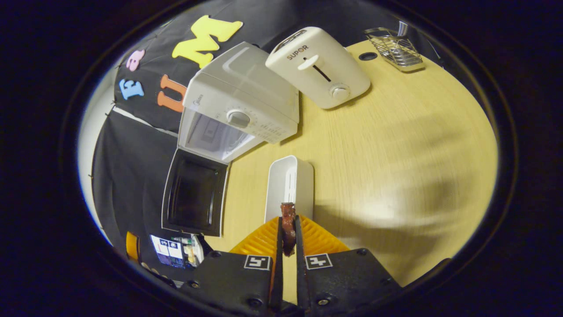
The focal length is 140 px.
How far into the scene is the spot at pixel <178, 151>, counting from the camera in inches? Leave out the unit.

16.6

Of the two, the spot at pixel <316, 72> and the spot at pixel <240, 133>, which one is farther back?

spot at pixel <240, 133>

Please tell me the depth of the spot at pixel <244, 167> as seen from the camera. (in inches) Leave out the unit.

18.3

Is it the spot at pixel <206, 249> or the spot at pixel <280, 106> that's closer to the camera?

spot at pixel <280, 106>

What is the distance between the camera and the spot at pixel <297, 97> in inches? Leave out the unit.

12.0

